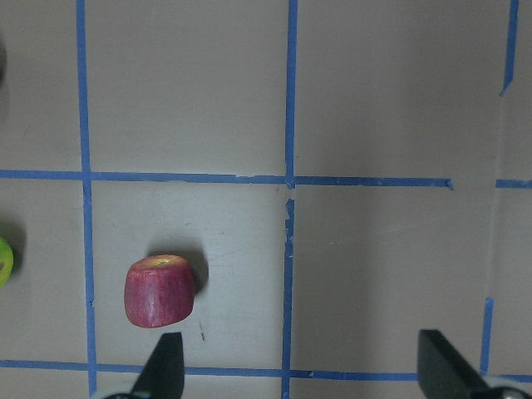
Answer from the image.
**With left and right reversed by mistake, which of the red apple seen at (x=160, y=282) or the green apple seen at (x=6, y=253) would be picked as 'the one on the left'? Format: JSON**
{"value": "the red apple"}

**Scanning the photo from left to right, which object comes up first: the red apple seen at (x=160, y=282) or the green apple seen at (x=6, y=253)? Format: JSON**
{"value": "the green apple"}

